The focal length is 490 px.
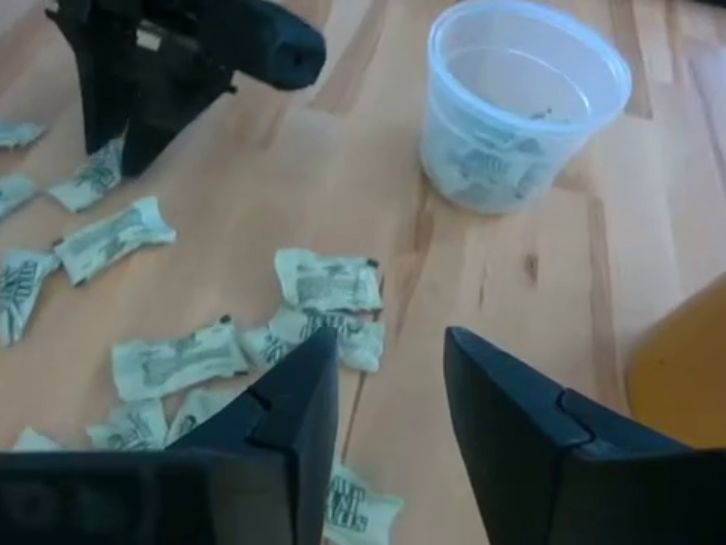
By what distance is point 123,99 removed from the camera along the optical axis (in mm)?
282

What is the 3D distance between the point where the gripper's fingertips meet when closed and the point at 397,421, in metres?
0.133

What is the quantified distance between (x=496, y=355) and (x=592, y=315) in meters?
0.215

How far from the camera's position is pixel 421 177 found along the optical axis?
12.37 inches

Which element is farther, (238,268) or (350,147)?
(350,147)

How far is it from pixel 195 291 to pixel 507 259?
17.5cm

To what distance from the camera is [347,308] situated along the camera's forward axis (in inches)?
9.94

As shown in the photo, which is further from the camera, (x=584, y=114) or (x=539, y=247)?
(x=539, y=247)

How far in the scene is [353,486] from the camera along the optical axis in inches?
8.14

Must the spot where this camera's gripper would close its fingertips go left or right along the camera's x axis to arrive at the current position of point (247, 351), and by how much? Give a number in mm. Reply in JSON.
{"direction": "left", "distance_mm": 64}

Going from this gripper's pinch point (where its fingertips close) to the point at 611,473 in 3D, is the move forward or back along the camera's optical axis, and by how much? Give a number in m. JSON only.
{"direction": "back", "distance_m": 0.061}

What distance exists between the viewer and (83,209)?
270mm

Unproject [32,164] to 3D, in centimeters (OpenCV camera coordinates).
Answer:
(-19.3, -6.3, 28.2)

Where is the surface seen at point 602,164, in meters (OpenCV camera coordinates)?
(0.166, -0.075, 0.342)

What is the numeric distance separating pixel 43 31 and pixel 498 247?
0.350 m

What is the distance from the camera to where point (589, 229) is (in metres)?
0.309

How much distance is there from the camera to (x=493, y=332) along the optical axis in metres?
0.263

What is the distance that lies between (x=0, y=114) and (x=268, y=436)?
340 mm

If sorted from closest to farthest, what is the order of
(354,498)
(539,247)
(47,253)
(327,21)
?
(354,498)
(47,253)
(539,247)
(327,21)

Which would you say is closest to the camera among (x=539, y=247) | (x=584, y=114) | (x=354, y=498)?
(x=354, y=498)

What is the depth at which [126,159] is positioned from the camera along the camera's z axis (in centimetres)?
27.1

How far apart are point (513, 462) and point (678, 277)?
284mm

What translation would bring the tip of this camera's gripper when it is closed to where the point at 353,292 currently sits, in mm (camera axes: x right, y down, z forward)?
(-14, -8, 147)

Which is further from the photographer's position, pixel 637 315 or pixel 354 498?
pixel 637 315

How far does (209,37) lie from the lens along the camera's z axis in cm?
21.8

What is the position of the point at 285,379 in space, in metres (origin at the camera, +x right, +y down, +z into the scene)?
(-0.013, 0.017, 0.080)

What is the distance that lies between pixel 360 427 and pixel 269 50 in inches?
6.79
